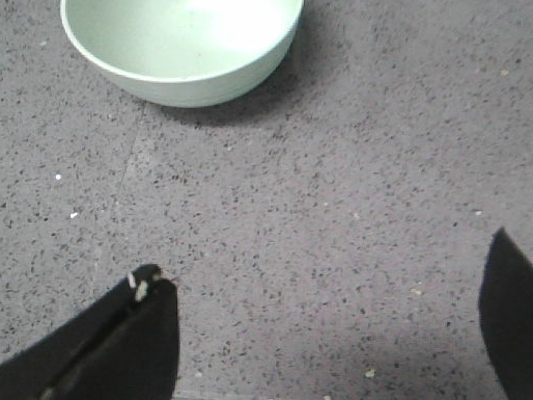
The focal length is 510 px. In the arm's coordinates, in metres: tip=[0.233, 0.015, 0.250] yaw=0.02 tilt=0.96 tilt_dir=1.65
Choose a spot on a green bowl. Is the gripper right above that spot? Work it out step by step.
Green bowl: pixel (181, 7)
Going straight down, the gripper lands at: (353, 395)
Gap right in the picture ≈ -0.099 m
Gap up in the picture ≈ 0.243 m
Picture right, in the arm's axes = (cos(yaw), sin(yaw)) = (cos(0.02), sin(0.02)) = (1.000, 0.020)
Picture up, in the arm's axes = (-sin(yaw), cos(yaw)) = (-0.020, 1.000)
Move = gap right * picture right + gap up * picture up = -0.099 * (1.000, 0.020) + 0.243 * (-0.020, 1.000) = (-0.104, 0.241) m
Target = tip + move = (0.233, 0.015) + (-0.104, 0.241) = (0.129, 0.256) m
Distance to move = sqrt((-0.104)^2 + 0.241^2) = 0.262 m
Lined up (within 0.02 m)? 0.262 >= 0.02, so no
